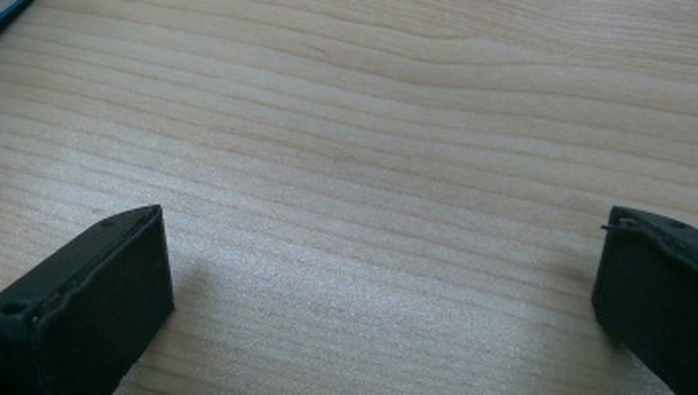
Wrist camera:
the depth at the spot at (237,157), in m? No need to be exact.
approximately 0.11 metres
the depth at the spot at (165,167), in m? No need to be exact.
approximately 0.11 metres
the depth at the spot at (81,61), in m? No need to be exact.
approximately 0.13 metres
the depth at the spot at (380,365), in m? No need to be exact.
approximately 0.09 metres
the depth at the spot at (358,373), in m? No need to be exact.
approximately 0.09 metres
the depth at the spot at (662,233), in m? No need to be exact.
approximately 0.07 metres
